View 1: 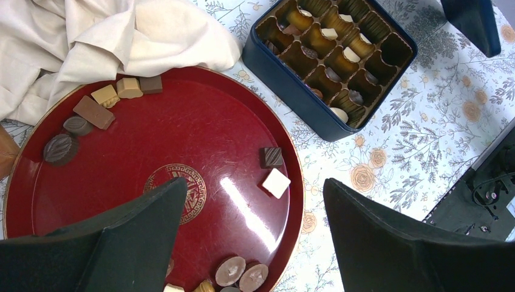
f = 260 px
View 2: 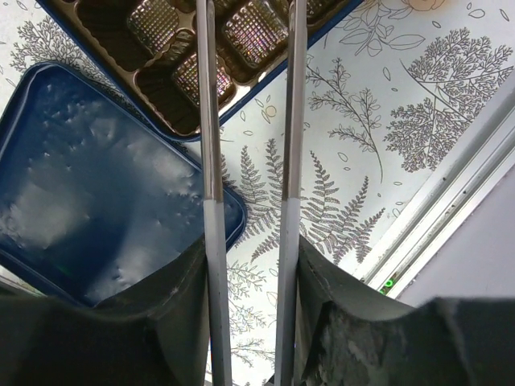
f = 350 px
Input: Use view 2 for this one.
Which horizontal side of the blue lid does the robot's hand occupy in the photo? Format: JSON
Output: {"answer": "right"}
